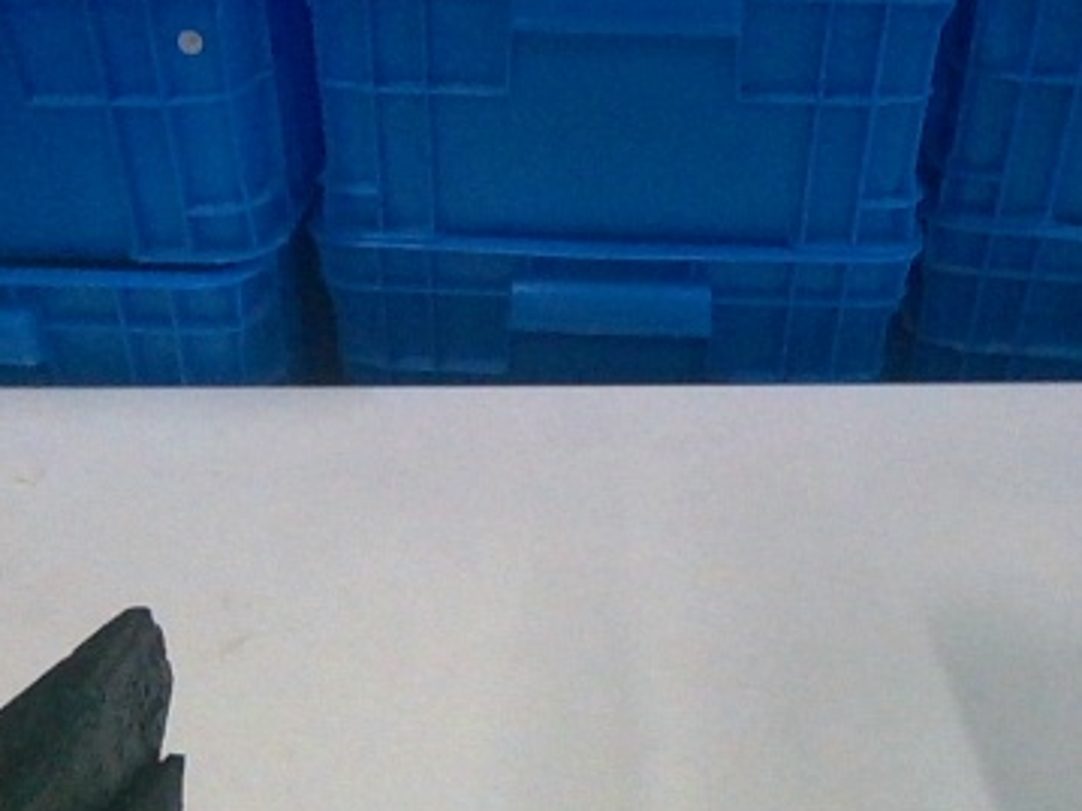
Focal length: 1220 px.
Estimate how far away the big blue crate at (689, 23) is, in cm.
56.5
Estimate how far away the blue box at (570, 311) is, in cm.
64.3
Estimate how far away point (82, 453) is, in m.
0.547
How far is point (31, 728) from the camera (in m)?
0.082
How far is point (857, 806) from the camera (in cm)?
38.7
